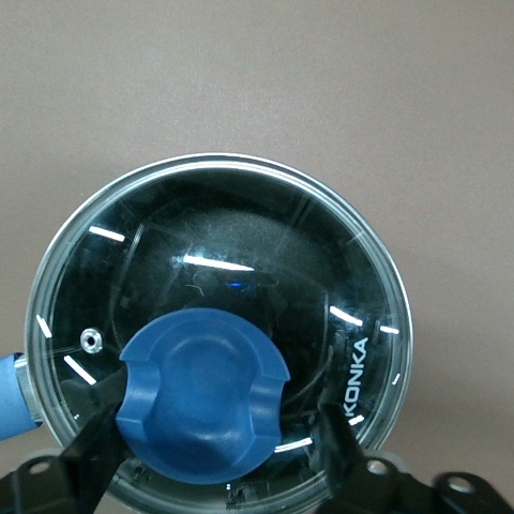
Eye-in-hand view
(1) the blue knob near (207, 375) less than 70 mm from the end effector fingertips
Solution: yes
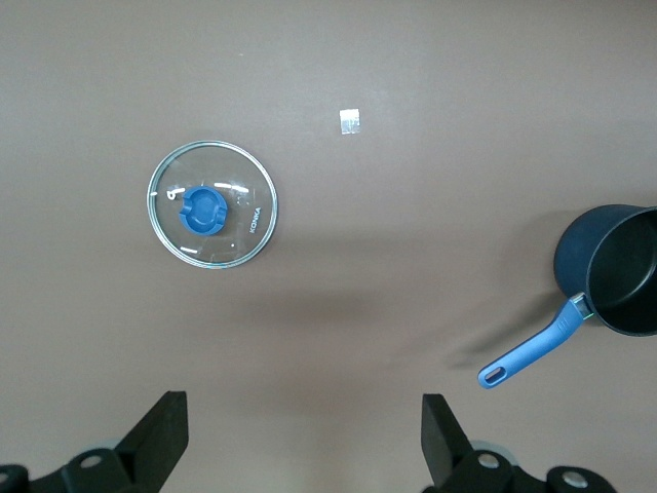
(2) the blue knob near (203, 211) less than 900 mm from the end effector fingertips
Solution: yes
